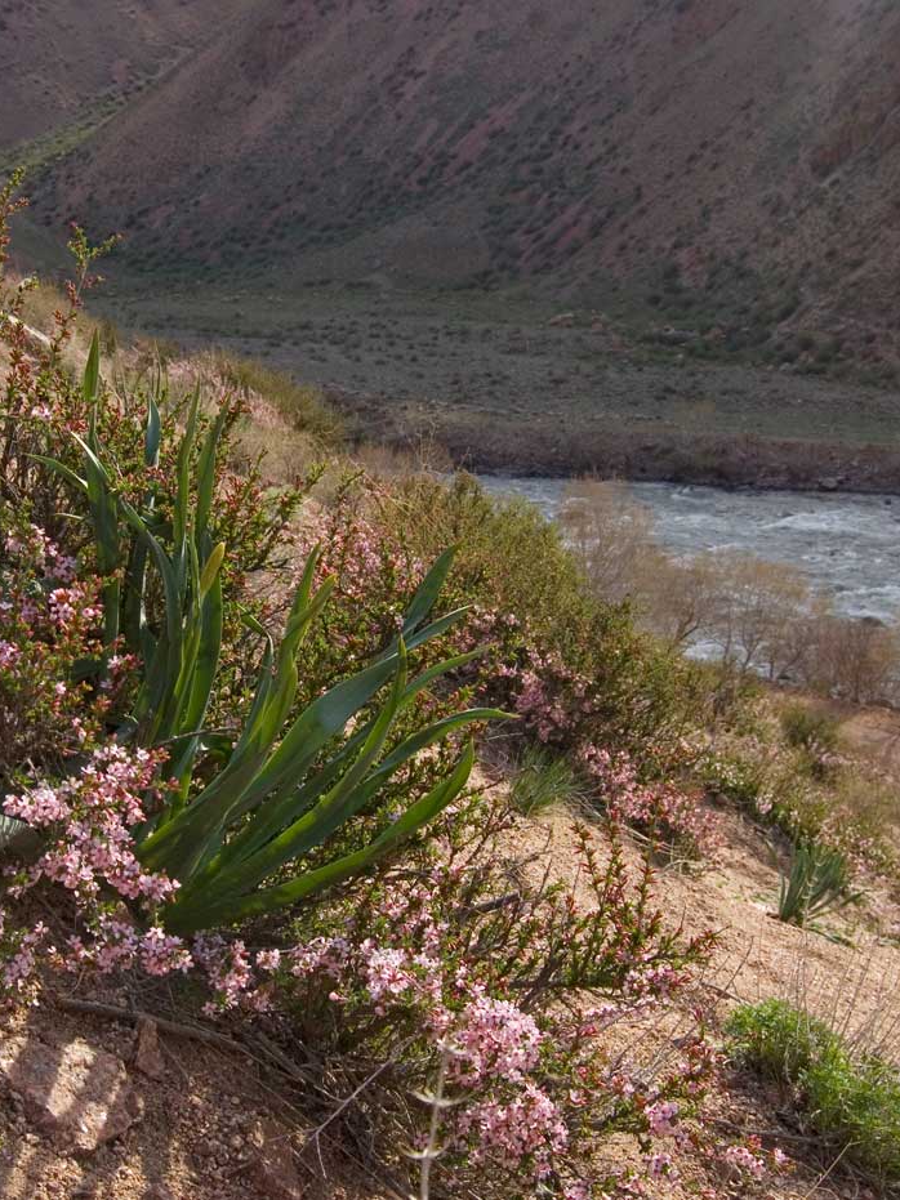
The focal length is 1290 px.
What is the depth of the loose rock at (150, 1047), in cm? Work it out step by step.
Endpoints: (145, 1014), (159, 1080)
True size ≈ 13.6 cm
Size in the image = √((159 − 145)² + (1080 − 1014)²) = 67 px
Distance from the camera = focal length × true size ÷ size in the image = 1290 × 13.6 ÷ 67 = 261.9 cm
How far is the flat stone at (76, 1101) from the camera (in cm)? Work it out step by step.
Endpoints: (0, 1074), (129, 1075)
True size ≈ 24.7 cm
Size in the image = √((129 − 0)² + (1075 − 1074)²) = 129 px
Distance from the camera = focal length × true size ÷ size in the image = 1290 × 24.7 ÷ 129 = 247.0 cm
